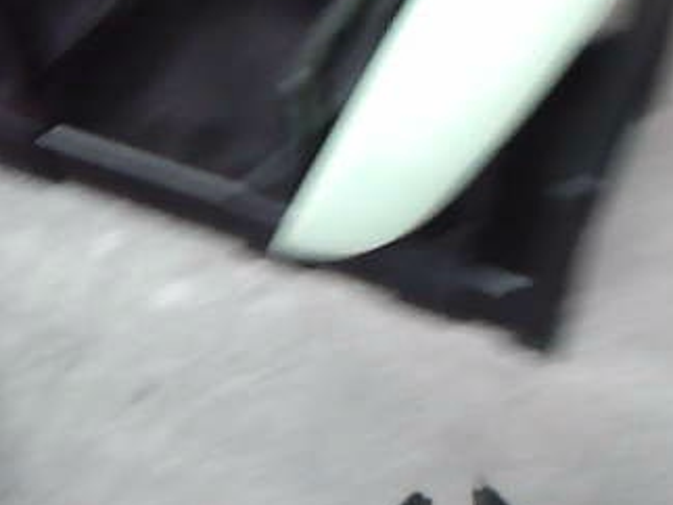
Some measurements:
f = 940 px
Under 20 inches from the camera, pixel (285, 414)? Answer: Yep.
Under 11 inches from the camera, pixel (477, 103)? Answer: Yep.
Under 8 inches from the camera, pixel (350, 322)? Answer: Nope.
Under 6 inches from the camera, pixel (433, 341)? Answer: Nope.
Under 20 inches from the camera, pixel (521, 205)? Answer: Yep.
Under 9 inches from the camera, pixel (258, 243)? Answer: Nope.
